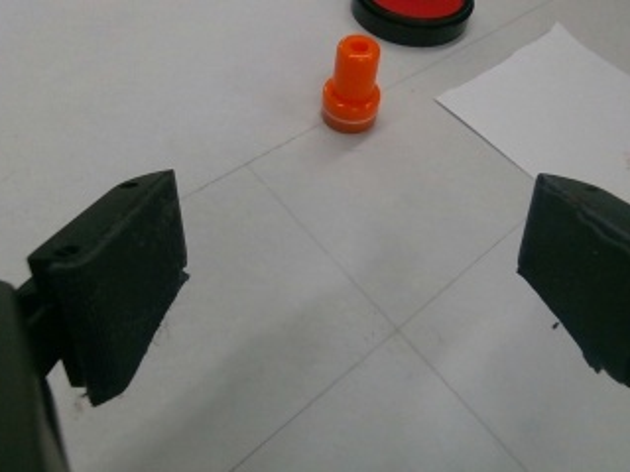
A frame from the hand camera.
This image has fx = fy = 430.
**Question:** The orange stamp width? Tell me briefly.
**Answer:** About 2.3cm across.

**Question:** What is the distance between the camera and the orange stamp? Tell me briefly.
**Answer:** It's roughly 17.8cm from the lens.

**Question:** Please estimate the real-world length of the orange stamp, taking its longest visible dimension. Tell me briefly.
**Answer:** Roughly 3.9cm.

